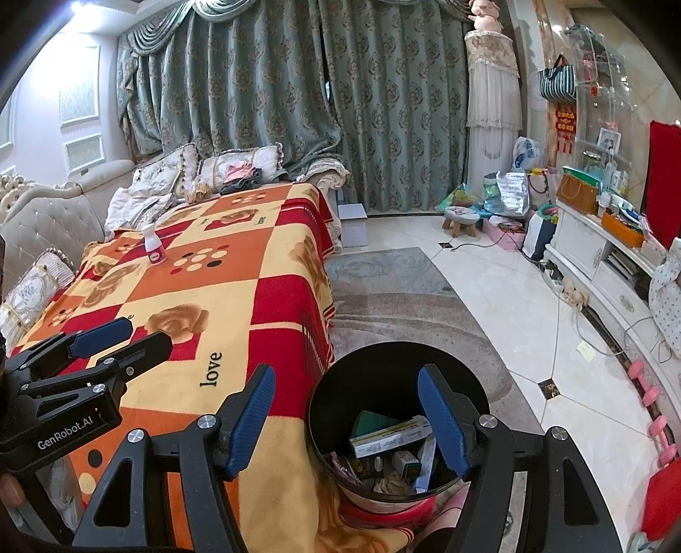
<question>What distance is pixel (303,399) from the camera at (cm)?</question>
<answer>27.4 cm</answer>
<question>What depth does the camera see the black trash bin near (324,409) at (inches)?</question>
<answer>11.9 in</answer>
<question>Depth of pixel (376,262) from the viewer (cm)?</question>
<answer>142.9 cm</answer>
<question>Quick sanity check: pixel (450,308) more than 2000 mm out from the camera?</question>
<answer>No</answer>
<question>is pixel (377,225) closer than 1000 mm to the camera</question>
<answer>No</answer>
